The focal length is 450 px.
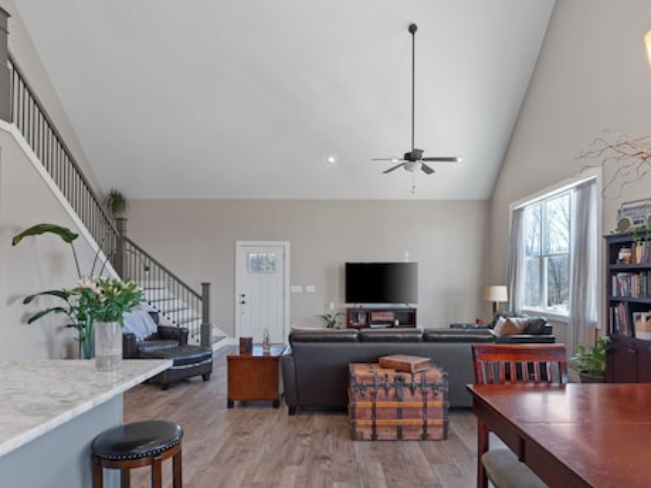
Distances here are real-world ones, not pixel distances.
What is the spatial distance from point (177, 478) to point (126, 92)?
668cm

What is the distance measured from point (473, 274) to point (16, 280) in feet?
24.1

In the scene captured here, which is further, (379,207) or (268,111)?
(379,207)

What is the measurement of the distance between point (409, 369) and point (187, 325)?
526 cm

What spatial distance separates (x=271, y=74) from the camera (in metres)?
6.97

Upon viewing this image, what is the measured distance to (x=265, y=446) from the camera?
3.56m

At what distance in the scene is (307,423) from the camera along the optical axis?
4097 millimetres

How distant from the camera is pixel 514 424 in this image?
1433 mm

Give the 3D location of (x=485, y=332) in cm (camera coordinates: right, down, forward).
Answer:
(164, 91, 454)

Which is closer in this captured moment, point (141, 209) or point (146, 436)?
point (146, 436)

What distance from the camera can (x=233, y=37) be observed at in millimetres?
6543

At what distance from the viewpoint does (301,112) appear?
747 centimetres

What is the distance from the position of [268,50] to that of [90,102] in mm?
3166

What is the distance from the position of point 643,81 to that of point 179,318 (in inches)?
292

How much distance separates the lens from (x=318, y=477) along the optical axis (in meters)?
3.00

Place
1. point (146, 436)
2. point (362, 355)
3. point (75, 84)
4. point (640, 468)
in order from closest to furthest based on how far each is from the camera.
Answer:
point (640, 468) → point (146, 436) → point (362, 355) → point (75, 84)

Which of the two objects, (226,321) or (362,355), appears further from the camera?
(226,321)

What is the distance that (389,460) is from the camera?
129 inches

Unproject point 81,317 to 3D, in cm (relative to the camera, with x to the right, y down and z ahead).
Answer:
(-253, 77, 471)

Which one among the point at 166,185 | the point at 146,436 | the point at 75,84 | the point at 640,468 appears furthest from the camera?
the point at 166,185

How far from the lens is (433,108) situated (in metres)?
7.19

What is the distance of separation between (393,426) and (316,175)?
5.63m

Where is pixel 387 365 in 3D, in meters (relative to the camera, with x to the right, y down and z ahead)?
(0.56, 1.08, 3.96)
